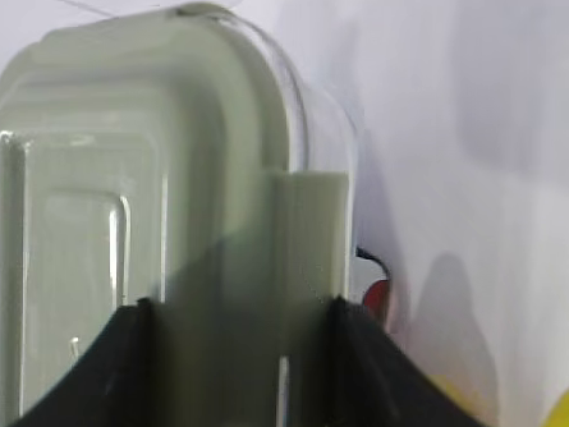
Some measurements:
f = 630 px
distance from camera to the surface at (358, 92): 40.8 cm.
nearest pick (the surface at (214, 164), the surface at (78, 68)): The surface at (214, 164).
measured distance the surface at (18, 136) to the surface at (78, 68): 2.5 cm.
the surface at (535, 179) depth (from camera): 29.0 cm.
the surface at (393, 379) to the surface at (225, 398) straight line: 3.1 cm.
